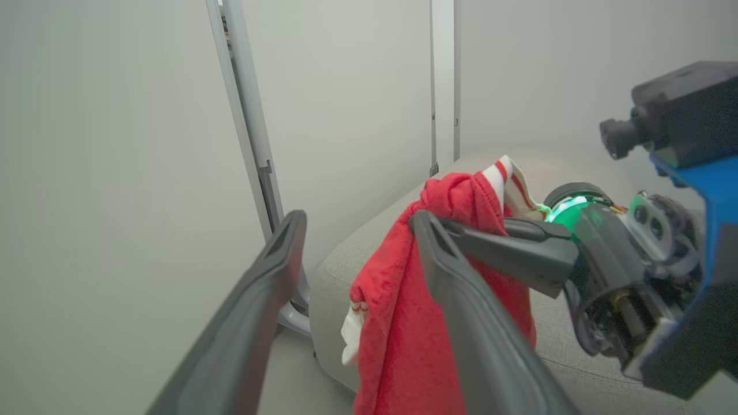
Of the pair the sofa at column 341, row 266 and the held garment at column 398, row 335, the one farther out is the sofa.
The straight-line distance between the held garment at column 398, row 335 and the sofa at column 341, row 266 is 369 mm.
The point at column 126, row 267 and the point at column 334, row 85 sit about 662 mm from each other.
